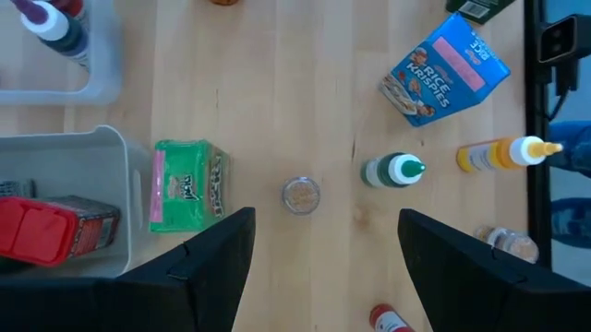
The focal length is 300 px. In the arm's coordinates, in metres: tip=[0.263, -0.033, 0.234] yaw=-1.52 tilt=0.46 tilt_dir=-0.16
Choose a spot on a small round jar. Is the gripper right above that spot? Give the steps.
Small round jar: pixel (300, 195)
Spot straight below the gripper: (290, 207)
Error right in the image: about 0.010 m
Error up in the image: about 0.013 m
Image right, in the arm's axes = (cos(yaw), sin(yaw)) = (cos(-1.52), sin(-1.52)) = (0.051, -0.999)
Image up, in the arm's axes = (-sin(yaw), cos(yaw)) = (0.999, 0.051)
Move = error right * image right + error up * image up = 0.010 * (0.051, -0.999) + 0.013 * (0.999, 0.051) = (0.013, -0.009) m
Target = tip + move = (0.263, -0.033) + (0.013, -0.009) = (0.276, -0.042) m
Distance to move = sqrt(0.013^2 + (-0.009)^2) = 0.016 m
Lined up (within 0.02 m)? 0.016 < 0.02, so yes
